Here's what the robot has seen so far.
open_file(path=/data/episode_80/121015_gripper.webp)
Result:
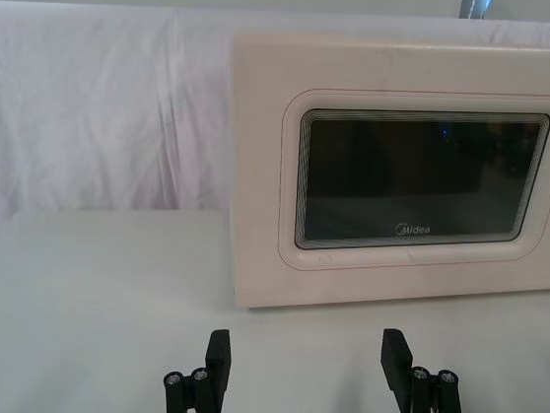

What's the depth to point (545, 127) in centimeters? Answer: The camera sees point (545, 127) at a depth of 33.9 centimeters.
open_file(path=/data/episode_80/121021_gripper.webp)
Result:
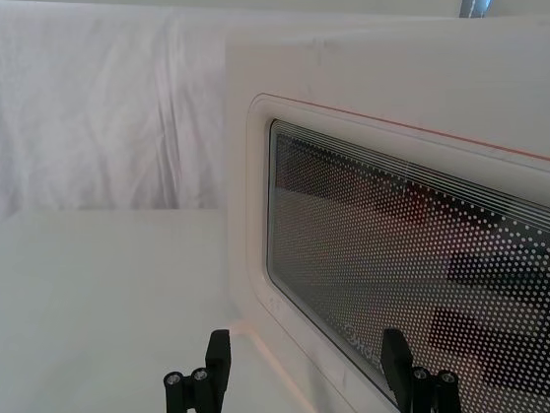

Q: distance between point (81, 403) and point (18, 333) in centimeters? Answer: Going straight from point (81, 403) to point (18, 333) covers 11.8 centimeters.
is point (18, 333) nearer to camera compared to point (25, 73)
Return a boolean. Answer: True
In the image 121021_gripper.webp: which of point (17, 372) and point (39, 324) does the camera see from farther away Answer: Between point (17, 372) and point (39, 324), the more distant from the lens is point (39, 324).
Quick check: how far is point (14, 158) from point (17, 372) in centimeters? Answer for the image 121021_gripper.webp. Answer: A straight line from point (14, 158) to point (17, 372) would be 44.9 centimeters long.
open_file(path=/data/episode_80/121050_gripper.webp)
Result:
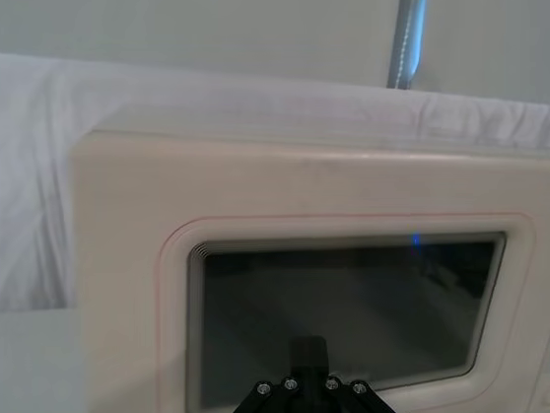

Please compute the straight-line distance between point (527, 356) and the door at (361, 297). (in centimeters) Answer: Taking depth into account, point (527, 356) and the door at (361, 297) are 17.8 centimeters apart.
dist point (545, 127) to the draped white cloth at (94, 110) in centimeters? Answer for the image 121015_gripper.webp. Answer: Measured point to point, point (545, 127) and the draped white cloth at (94, 110) are 60.9 centimeters apart.
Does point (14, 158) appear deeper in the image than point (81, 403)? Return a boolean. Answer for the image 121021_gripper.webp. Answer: True
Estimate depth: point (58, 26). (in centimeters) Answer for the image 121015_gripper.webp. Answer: Measured from the camera, point (58, 26) is 58.4 centimeters away.
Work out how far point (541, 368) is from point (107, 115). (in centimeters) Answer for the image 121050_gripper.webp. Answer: A string stretched from point (541, 368) to point (107, 115) would measure 54.6 centimeters.
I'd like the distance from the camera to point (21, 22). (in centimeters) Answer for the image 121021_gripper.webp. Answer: Looking through the camera, point (21, 22) is about 58.2 centimeters away.
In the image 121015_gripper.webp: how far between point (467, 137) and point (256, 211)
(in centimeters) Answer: Point (467, 137) and point (256, 211) are 19.3 centimeters apart.
